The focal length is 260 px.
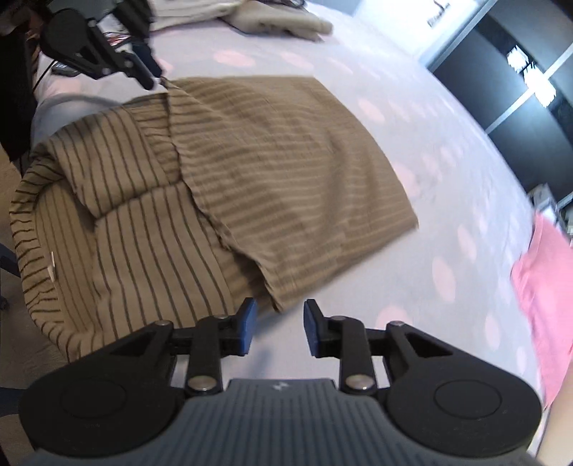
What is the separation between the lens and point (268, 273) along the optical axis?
0.200m

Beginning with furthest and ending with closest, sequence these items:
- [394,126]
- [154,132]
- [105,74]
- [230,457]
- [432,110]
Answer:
[432,110], [394,126], [154,132], [105,74], [230,457]

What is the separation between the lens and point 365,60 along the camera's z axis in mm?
659

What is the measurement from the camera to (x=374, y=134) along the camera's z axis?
0.440 meters

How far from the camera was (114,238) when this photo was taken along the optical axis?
0.185m

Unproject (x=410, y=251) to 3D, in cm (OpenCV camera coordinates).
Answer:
(17.7, 1.4, 33.7)

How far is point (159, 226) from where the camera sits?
0.663ft

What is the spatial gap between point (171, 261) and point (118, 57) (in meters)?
0.192

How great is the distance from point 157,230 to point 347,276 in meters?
0.191

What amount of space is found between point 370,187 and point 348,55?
1.859 ft

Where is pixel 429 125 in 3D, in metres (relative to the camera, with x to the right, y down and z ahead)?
(0.415, -0.325, 0.618)

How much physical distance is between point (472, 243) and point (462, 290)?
14.0cm

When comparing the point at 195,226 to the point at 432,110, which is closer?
the point at 195,226

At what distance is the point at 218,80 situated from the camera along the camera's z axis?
275 mm

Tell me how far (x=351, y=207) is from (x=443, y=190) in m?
0.326

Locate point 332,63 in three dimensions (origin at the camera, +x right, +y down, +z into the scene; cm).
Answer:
(12.1, -42.4, 53.1)

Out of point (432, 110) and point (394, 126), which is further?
point (432, 110)

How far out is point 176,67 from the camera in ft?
1.050

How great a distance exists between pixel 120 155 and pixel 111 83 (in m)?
0.176

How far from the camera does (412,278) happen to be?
315 millimetres

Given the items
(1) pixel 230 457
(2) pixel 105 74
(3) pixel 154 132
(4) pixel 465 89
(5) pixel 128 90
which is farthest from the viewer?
(4) pixel 465 89

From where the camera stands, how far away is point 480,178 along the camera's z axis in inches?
25.29

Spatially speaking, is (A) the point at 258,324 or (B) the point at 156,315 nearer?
(B) the point at 156,315
